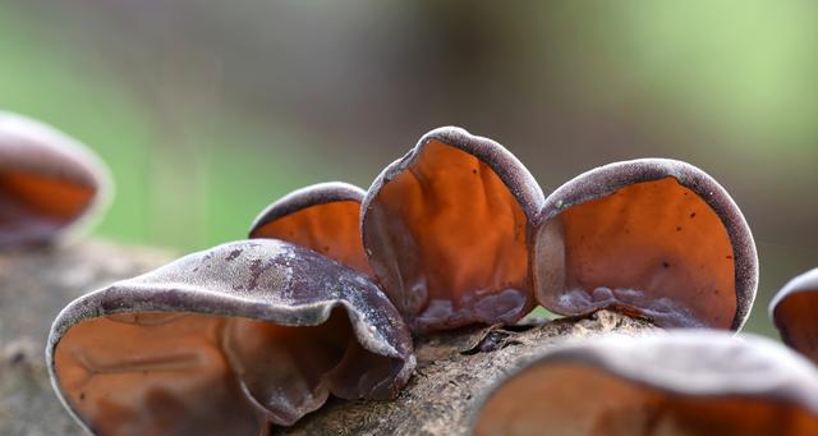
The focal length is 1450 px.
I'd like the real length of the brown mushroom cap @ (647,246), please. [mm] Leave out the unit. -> 34
